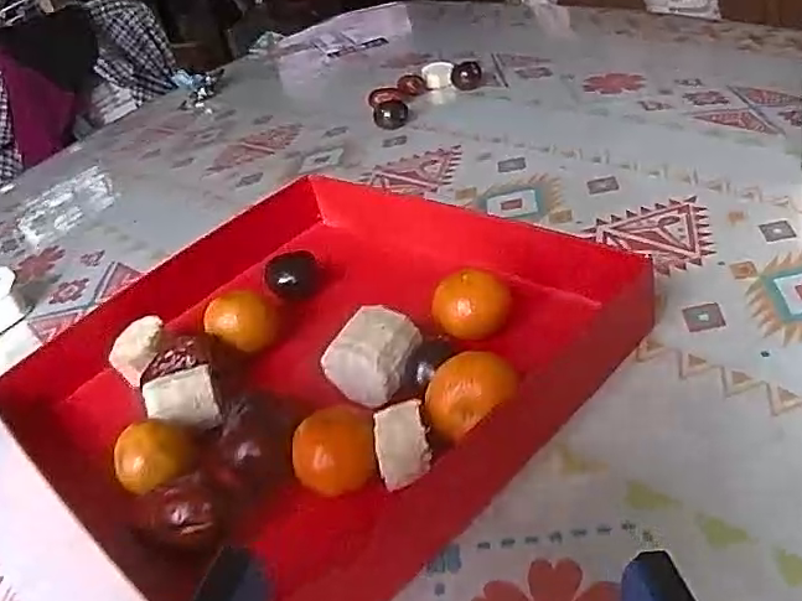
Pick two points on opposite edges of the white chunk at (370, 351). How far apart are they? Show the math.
Physical size ≈ 3.2 cm
Opposite edges: (341, 329), (401, 375)
Apparent size = √((401 - 341)² + (375 - 329)²) = 76 px
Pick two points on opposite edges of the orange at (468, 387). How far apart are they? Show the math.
Physical size ≈ 3.5 cm
Opposite edges: (429, 421), (502, 359)
Apparent size = √((502 - 429)² + (421 - 359)²) = 96 px
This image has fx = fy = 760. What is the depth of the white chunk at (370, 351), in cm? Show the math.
Distance from the camera = focal length × physical size / apparent size = 760 × 3.2 / 76 = 32.0 cm
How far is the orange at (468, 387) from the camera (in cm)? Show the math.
Distance from the camera = focal length × physical size / apparent size = 760 × 3.5 / 96 = 27.7 cm
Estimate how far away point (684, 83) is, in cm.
56.3
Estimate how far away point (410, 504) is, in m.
0.238
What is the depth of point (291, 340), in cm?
37.5
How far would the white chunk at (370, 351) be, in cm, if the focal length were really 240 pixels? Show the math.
Distance from the camera = focal length × physical size / apparent size = 240 × 3.2 / 76 = 10.1 cm
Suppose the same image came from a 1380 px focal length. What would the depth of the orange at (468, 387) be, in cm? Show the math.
Distance from the camera = focal length × physical size / apparent size = 1380 × 3.5 / 96 = 50.3 cm
